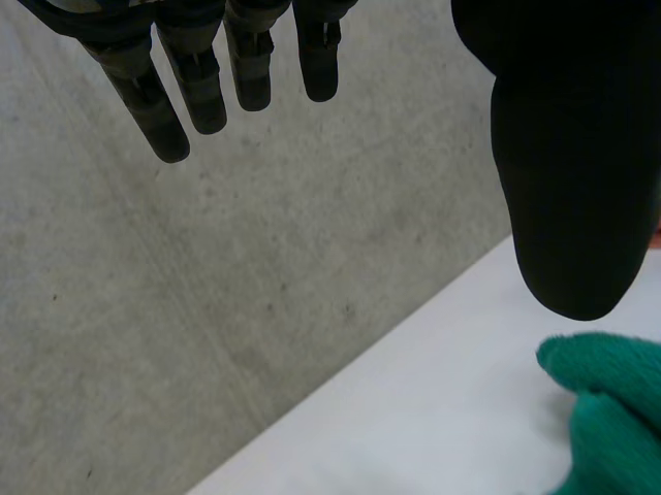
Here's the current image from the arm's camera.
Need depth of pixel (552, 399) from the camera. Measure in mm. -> 353 millimeters
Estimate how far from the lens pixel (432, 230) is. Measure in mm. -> 773 millimeters
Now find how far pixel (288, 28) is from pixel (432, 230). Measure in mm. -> 437 millimeters
